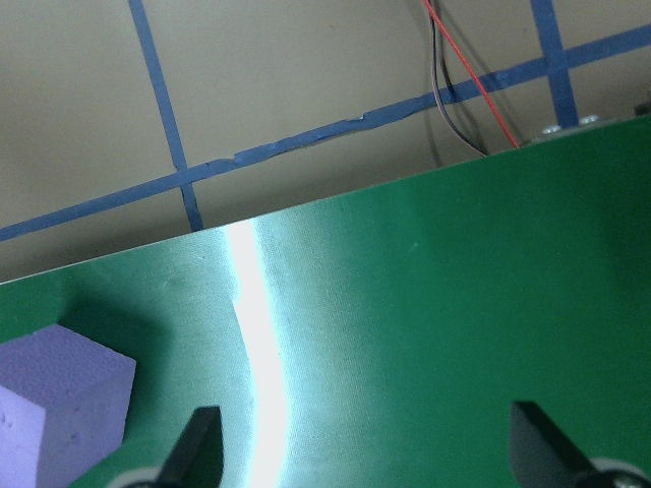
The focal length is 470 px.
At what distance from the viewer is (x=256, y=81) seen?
0.298 m

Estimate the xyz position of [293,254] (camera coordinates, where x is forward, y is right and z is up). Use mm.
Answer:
(233, -18, -6)

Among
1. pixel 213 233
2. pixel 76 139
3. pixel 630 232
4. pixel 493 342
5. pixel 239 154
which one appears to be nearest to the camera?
pixel 630 232

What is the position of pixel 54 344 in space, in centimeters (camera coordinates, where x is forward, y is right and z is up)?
(26.6, -15.6, -5.7)

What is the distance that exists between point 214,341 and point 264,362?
3.1cm

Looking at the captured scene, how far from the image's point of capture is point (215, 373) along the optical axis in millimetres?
255

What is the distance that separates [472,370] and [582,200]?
0.087 metres

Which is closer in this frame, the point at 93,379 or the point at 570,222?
the point at 570,222

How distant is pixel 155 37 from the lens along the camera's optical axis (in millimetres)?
314

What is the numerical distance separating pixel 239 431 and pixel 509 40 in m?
0.256

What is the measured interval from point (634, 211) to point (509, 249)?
49 millimetres

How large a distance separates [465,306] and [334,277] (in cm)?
6.2

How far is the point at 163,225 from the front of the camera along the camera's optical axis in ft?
1.094

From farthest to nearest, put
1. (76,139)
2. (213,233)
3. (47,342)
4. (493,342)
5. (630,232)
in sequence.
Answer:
(76,139)
(47,342)
(213,233)
(493,342)
(630,232)

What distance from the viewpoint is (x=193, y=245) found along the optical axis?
0.818ft

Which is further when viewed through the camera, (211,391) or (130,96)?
(130,96)

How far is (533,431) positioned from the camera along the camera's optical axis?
5.03 inches

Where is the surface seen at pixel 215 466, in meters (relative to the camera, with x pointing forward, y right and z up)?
(0.136, -0.033, -0.064)

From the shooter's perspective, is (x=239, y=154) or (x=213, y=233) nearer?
(x=213, y=233)

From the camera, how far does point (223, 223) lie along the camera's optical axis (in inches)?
12.57

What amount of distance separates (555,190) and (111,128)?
0.959 ft

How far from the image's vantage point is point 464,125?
0.265m

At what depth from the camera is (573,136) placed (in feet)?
0.612
